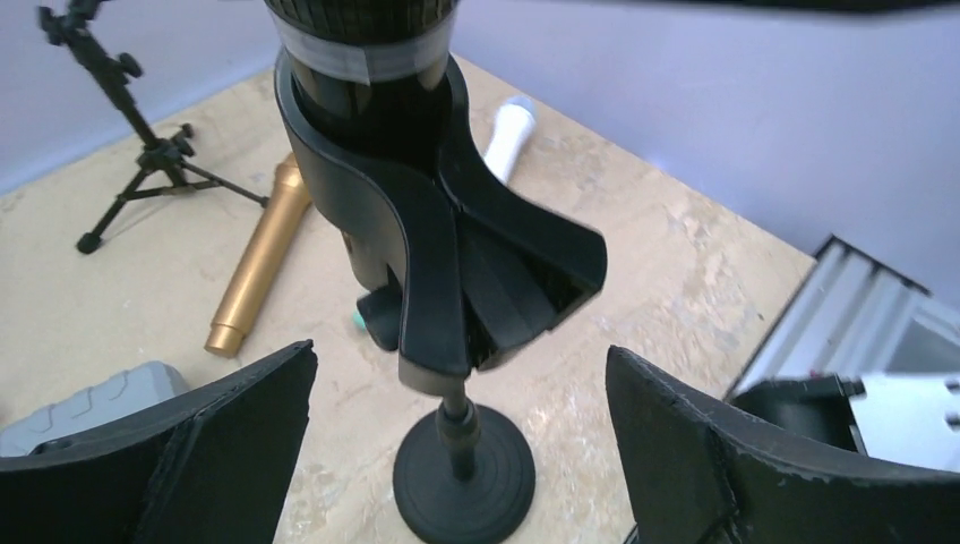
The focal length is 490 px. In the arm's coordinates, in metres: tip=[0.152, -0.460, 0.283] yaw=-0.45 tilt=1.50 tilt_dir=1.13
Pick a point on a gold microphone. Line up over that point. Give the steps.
Gold microphone: at (231, 325)
Going straight down, the gripper lands at: (461, 356)
Gap right in the picture ≈ -0.215 m
Gap up in the picture ≈ 0.151 m
Picture right, in the arm's axes = (cos(yaw), sin(yaw)) = (cos(-0.45), sin(-0.45)) = (0.900, -0.435)
Picture up, in the arm's axes = (-sin(yaw), cos(yaw)) = (0.435, 0.900)
Move = gap right × picture right + gap up × picture up = -0.215 × (0.900, -0.435) + 0.151 × (0.435, 0.900) = (-0.128, 0.229) m
Target = tip + move = (0.152, -0.460) + (-0.128, 0.229) = (0.024, -0.231) m
Distance to move = √((-0.128)² + 0.229²) = 0.262 m
Lined up already (within 0.02 m)? 0.262 ≥ 0.02, so no
